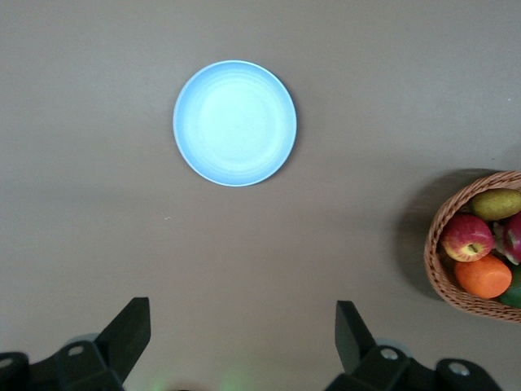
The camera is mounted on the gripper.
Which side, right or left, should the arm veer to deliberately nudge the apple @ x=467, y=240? right
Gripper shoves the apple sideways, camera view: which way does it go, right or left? right
